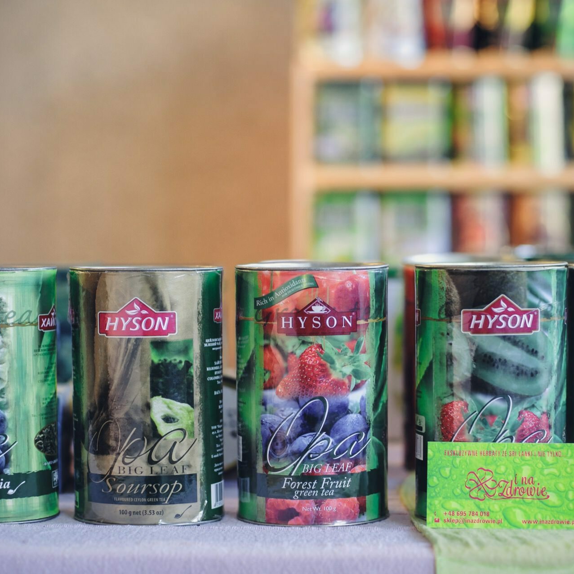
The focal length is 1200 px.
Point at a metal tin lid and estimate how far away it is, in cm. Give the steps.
Location: (495, 265)
Endpoints: (416, 267), (567, 265)
Size in pixels = √((567 − 416)² + (267 − 265)²) = 151 px
Physical size ≈ 9.1 cm
Distance from the camera = focal length × physical size / size in pixels = 1200 × 9.1 / 151 = 72.3 cm
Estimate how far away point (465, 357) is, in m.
0.716
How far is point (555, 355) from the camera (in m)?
0.722
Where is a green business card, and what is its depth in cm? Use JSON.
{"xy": [504, 485], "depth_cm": 71.0}
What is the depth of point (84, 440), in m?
0.727
